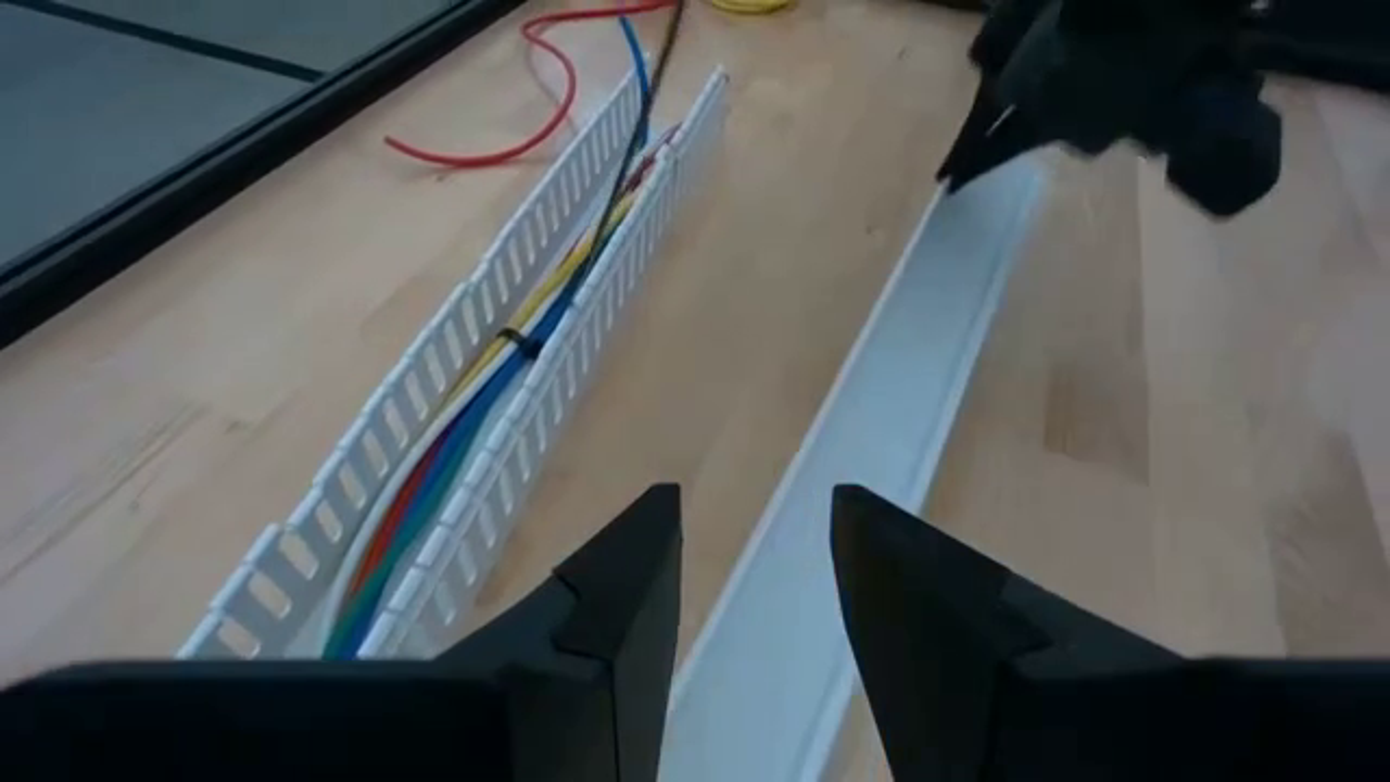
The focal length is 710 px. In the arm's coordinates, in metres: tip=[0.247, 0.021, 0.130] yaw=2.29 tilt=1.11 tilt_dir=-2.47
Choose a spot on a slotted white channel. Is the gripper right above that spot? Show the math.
Slotted white channel: pixel (272, 594)
Spot straight below the gripper: (692, 777)
Offset right in the picture ≈ -0.142 m
Offset up in the picture ≈ 0.051 m
Picture right, in the arm's axes = (cos(yaw), sin(yaw)) = (cos(2.29), sin(2.29)) = (-0.659, 0.752)
Picture up, in the arm's axes = (-sin(yaw), cos(yaw)) = (-0.752, -0.659)
Move = offset right × picture right + offset up × picture up = -0.142 × (-0.659, 0.752) + 0.051 × (-0.752, -0.659) = (0.055, -0.140) m
Goal = tip + move = (0.247, 0.021) + (0.055, -0.140) = (0.302, -0.119) m
Distance to move = √(0.055² + (-0.140)²) = 0.150 m
Lined up (within 0.02 m)? 0.150 ≥ 0.02, so no
